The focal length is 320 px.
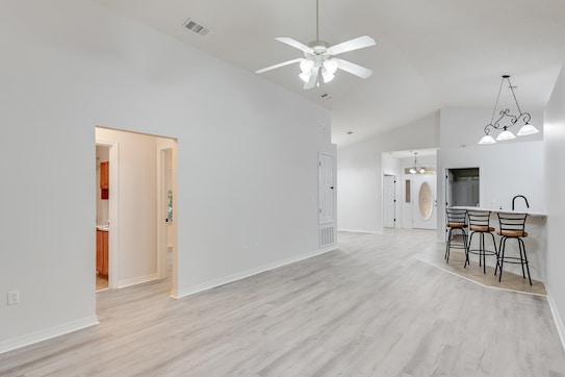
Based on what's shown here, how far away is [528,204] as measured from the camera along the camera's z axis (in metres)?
6.64

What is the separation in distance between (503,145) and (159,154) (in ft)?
24.5

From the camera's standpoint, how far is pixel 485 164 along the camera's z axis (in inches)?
298

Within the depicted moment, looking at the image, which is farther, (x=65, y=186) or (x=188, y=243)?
(x=188, y=243)

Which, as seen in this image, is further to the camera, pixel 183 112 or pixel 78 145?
pixel 183 112

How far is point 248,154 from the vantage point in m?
5.37

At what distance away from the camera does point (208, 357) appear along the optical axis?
273cm

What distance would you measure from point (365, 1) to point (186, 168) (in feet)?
9.98

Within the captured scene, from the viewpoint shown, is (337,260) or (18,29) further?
(337,260)

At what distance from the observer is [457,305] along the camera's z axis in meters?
3.79

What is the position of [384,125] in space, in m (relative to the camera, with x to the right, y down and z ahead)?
(2.92, -1.80, 9.03)

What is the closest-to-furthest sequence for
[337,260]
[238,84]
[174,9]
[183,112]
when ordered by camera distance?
[174,9], [183,112], [238,84], [337,260]

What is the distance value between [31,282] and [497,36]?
5.95 m

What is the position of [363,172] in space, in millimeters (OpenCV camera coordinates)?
(2683, -529, 10426)

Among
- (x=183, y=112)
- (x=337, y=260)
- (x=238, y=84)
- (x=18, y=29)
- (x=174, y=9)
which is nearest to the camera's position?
(x=18, y=29)

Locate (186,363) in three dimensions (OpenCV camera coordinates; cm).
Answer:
(-77, 142, 263)

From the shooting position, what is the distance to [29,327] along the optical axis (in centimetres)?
308

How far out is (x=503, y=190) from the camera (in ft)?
23.9

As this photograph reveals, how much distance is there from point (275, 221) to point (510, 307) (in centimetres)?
372

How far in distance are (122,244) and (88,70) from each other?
100 inches

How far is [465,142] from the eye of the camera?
26.8 ft

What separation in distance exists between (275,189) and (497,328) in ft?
12.8

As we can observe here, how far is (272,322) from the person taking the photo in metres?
3.43
